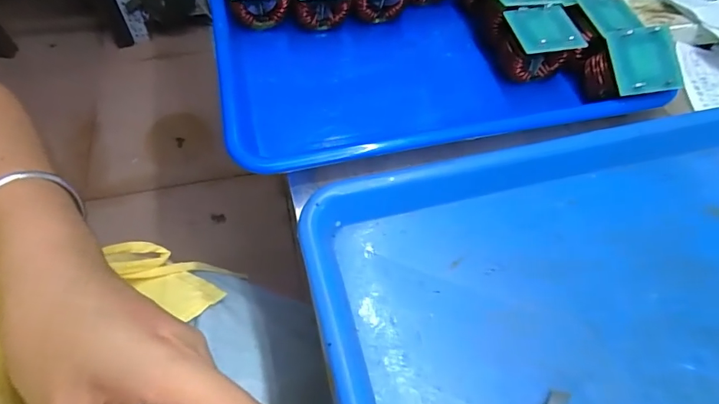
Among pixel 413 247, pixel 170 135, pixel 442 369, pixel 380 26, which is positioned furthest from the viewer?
pixel 170 135

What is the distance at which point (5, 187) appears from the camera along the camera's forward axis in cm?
20.4

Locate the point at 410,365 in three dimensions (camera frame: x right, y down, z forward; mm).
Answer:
(26, 87, 245)

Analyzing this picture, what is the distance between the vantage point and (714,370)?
0.853ft

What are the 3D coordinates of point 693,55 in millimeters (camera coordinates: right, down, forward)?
(283, -127, 390)

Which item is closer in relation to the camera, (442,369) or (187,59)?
(442,369)

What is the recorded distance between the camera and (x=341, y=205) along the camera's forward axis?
10.49 inches

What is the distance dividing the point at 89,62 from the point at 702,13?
5.529ft

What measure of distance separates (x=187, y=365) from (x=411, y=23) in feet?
1.120

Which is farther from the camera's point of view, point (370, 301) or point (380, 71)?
point (380, 71)

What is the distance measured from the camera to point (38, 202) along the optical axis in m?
0.205

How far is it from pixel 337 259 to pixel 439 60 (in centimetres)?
20.5

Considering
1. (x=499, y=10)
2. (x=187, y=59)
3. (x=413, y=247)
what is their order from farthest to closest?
(x=187, y=59) → (x=499, y=10) → (x=413, y=247)

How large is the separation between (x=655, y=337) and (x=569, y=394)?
0.066m

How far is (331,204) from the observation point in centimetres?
26.3

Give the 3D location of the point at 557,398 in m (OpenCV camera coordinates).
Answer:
(0.100, 0.100, 0.243)

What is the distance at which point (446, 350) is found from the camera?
0.251 metres

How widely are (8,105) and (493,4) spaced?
0.359m

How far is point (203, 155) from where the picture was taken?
119.1cm

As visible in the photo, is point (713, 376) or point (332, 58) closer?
point (713, 376)

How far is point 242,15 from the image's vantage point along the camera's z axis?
13.60 inches

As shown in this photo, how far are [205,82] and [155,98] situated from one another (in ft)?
0.681

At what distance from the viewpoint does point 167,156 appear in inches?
47.26
